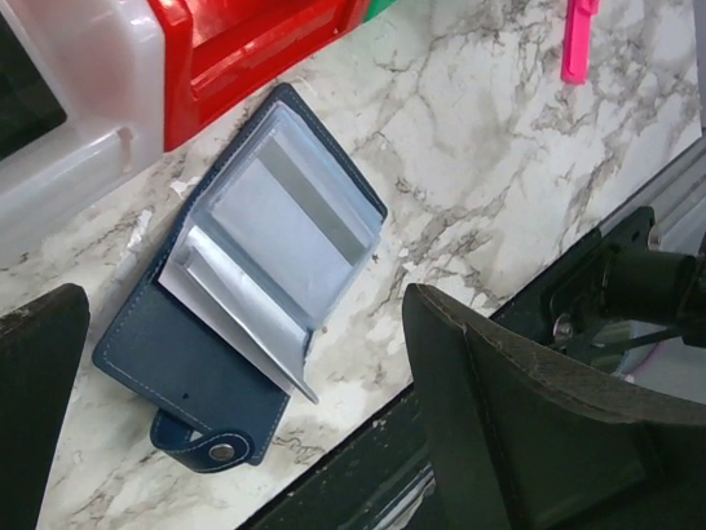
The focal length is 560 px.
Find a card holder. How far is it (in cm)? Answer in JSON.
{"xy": [267, 246], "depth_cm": 26.9}
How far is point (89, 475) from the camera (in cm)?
23.9
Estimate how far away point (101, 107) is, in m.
0.194
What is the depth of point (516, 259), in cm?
42.0
